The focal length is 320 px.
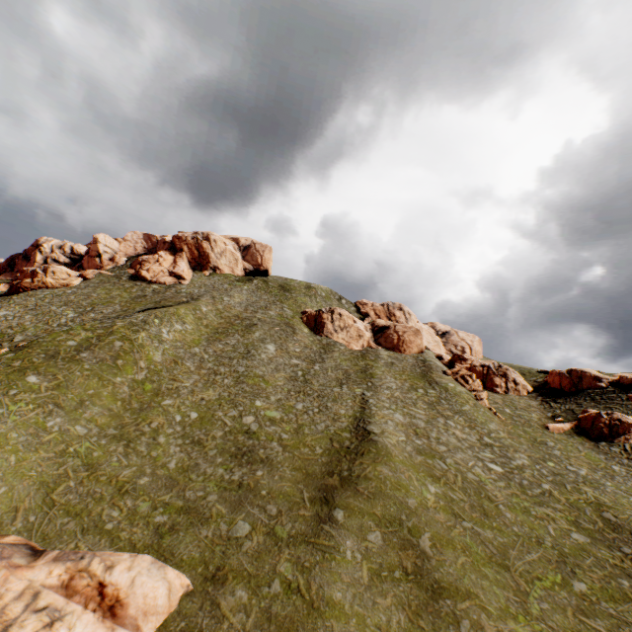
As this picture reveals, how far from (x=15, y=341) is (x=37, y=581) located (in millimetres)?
41812

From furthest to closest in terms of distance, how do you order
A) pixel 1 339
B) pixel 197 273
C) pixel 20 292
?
pixel 197 273 → pixel 20 292 → pixel 1 339

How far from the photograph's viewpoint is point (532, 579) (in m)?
19.4

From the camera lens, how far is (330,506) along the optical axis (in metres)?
22.6

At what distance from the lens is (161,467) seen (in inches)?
1012

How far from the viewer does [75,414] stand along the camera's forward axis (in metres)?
27.9

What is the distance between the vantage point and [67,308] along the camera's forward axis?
54750mm

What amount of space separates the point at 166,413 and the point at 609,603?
1405 inches

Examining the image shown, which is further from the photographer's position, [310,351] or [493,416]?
[310,351]

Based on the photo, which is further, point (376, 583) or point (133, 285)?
point (133, 285)

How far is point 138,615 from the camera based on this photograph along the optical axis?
48.7 feet

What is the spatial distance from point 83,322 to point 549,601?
62.8 metres

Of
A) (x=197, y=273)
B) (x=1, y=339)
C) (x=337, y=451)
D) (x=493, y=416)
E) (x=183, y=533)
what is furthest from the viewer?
(x=197, y=273)

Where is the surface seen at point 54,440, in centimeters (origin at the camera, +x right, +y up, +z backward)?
(-2047, -979, -2477)

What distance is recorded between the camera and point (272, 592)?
1678 centimetres

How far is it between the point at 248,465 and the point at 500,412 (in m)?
35.0

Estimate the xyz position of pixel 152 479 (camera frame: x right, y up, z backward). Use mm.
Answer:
(-12615, -12615, -24391)

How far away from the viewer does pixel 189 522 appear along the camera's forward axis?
2103 centimetres

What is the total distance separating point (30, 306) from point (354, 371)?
5489 centimetres

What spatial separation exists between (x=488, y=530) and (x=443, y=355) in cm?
4010

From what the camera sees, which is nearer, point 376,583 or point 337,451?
point 376,583

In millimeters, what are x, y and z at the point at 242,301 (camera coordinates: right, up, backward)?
(-15889, 3093, -68250)

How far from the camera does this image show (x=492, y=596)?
1778 centimetres
